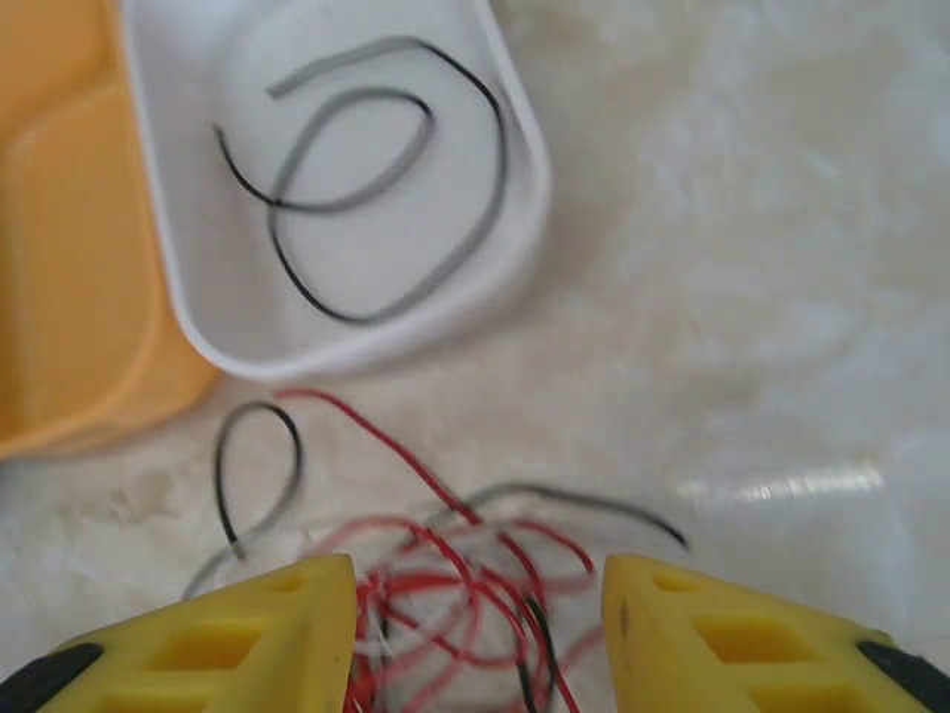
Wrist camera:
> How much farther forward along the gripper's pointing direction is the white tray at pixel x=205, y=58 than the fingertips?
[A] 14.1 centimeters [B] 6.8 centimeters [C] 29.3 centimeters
C
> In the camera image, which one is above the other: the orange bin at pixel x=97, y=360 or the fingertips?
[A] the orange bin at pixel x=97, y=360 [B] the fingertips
A
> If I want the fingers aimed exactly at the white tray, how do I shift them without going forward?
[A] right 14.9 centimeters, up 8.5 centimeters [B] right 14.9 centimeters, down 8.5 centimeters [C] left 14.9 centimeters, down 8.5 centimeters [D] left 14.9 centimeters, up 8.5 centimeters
D
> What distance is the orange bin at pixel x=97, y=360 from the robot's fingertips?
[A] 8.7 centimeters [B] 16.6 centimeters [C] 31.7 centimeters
C
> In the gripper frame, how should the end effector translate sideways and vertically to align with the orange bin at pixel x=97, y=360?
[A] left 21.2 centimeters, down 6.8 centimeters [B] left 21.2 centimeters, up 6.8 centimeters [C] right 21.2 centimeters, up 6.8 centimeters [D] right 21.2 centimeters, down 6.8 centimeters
A
